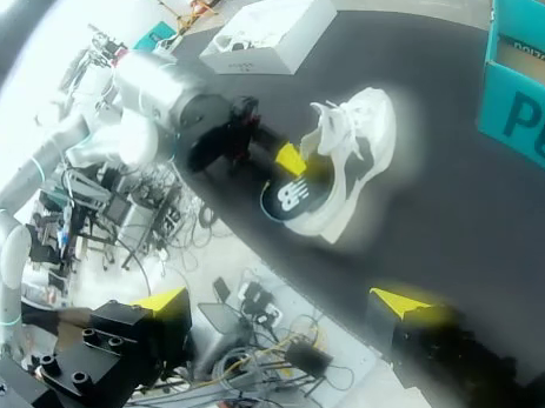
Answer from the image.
> The spot at (104, 289) closer than the spot at (337, 211)?
Options: Yes | No
No
> The spot at (357, 58) closer than the spot at (386, 388)?
Options: Yes | No
Yes
> The spot at (181, 195) closer than the spot at (469, 269)?
Options: No | Yes
No
